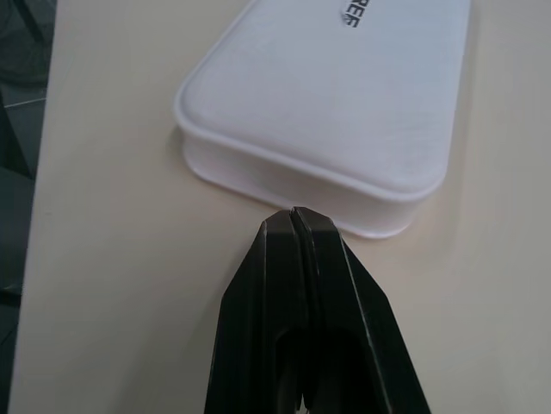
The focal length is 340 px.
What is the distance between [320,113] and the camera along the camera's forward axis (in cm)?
10.0

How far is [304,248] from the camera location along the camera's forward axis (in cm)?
6.8

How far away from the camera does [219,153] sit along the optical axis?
0.100 meters

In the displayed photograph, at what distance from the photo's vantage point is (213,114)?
97 millimetres

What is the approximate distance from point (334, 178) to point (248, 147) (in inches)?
1.00

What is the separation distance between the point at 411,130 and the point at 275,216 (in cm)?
5.4

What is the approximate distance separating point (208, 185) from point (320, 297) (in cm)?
6.1

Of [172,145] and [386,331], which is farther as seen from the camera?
[172,145]

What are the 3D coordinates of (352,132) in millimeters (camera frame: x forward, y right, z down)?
(97, 23, -21)

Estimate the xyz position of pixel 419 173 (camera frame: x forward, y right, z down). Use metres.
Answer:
(0.092, 0.040, -0.009)

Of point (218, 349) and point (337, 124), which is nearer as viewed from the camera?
point (218, 349)

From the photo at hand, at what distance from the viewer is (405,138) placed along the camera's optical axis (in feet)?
0.323

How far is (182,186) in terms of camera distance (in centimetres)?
11.4

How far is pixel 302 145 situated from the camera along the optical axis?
0.096 meters

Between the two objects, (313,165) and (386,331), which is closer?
(386,331)

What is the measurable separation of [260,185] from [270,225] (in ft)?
0.083

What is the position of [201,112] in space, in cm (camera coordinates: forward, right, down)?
(9.7, -2.0, -2.7)

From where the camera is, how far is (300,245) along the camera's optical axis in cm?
7.0

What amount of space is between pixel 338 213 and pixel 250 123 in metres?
0.036

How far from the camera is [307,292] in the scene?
2.38 inches
